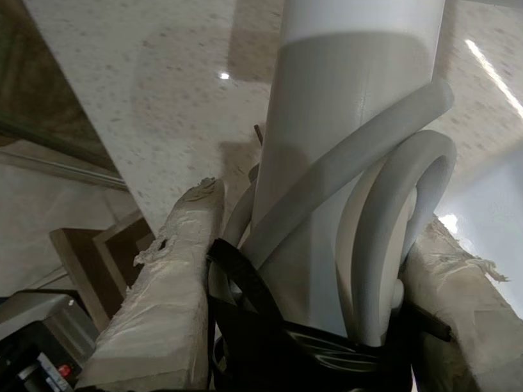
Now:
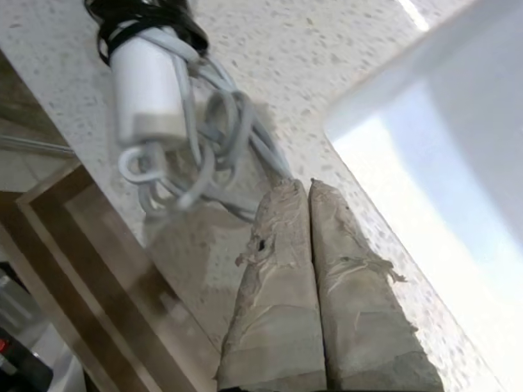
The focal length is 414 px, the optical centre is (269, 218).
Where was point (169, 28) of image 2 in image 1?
moved
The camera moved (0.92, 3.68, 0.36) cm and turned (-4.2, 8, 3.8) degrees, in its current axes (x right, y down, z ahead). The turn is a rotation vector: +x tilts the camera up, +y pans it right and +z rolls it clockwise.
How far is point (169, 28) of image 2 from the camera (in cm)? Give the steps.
Match in image 1: it moved, so can't triangulate
Estimated depth ≈ 20.5 cm
